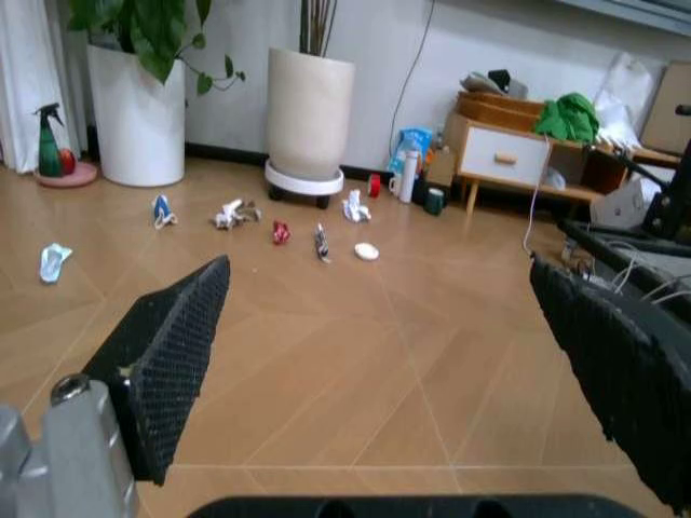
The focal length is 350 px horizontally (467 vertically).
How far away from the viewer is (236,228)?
4.533 ft

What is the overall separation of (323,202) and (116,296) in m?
0.961

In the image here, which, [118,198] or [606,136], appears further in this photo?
[606,136]

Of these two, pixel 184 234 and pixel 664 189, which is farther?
pixel 664 189

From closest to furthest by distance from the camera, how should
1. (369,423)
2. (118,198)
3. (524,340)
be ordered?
(369,423) < (524,340) < (118,198)

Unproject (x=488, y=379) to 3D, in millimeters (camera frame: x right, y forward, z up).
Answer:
(393, 931, -240)

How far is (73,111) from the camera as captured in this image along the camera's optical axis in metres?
1.609

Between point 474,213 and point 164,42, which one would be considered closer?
point 164,42

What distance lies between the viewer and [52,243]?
108.4 cm

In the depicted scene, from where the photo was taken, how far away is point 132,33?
1.294 m

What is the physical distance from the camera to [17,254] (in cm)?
100.9

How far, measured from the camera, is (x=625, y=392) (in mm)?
86

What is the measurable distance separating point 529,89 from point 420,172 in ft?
2.809

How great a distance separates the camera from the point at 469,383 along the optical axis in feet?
2.966

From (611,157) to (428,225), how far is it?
43.37 inches

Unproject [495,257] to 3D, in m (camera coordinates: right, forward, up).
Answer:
(0.694, 1.576, 0.010)

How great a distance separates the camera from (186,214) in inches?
55.14

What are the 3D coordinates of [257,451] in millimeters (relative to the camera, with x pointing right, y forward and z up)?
(-161, 659, -273)

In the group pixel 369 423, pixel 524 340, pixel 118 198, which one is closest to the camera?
pixel 369 423

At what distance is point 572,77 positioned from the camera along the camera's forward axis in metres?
2.152

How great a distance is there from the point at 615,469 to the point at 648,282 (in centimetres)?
74.9

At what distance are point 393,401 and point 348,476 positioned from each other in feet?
0.664

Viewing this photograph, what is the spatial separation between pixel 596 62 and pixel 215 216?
7.751 ft
